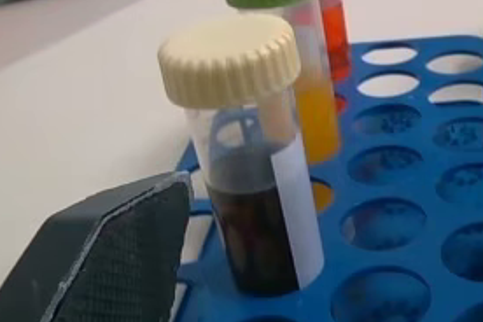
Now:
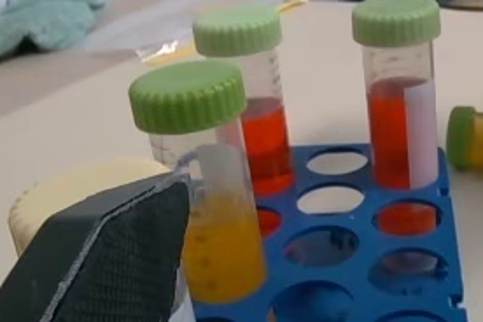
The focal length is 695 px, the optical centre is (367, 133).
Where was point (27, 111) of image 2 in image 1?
[80, 35]
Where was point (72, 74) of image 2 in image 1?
[117, 2]
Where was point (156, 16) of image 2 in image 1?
out of view
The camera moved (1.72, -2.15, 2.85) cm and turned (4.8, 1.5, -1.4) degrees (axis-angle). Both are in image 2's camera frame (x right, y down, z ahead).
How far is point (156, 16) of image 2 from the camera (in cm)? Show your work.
In image 1: out of view, so can't triangulate
Depth ≈ 75.9 cm
